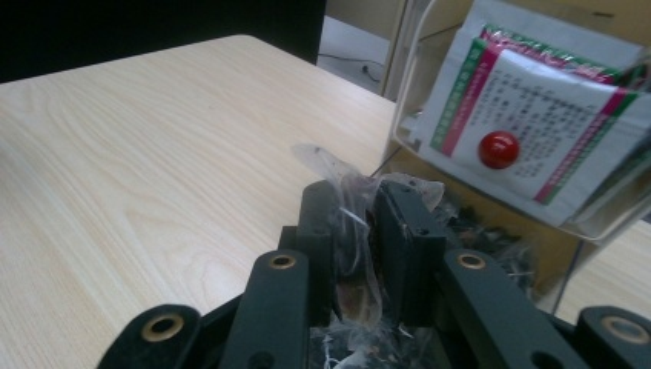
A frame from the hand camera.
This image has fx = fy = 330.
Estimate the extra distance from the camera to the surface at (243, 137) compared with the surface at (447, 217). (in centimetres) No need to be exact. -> 14 centimeters
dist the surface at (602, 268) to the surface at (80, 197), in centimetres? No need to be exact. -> 45 centimeters
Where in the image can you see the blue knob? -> Not found
